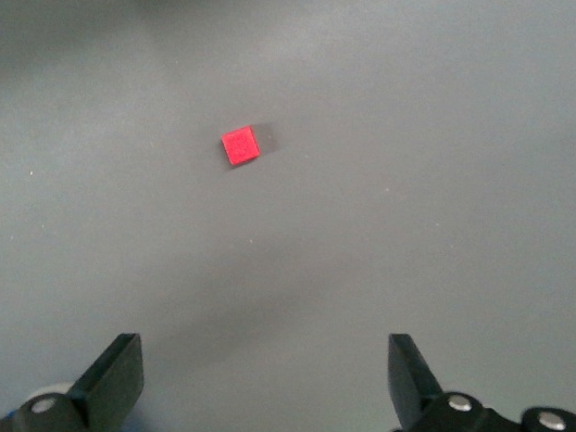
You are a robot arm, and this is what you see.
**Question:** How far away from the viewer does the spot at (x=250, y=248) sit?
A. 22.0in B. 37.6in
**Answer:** A. 22.0in

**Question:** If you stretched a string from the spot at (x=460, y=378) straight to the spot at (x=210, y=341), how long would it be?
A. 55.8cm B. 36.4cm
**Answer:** B. 36.4cm

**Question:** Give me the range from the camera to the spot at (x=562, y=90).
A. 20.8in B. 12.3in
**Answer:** A. 20.8in

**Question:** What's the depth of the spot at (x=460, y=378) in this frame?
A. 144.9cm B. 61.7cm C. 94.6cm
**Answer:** B. 61.7cm

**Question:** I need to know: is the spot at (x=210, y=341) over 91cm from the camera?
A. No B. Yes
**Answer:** A. No

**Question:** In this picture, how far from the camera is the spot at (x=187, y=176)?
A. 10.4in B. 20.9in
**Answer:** B. 20.9in

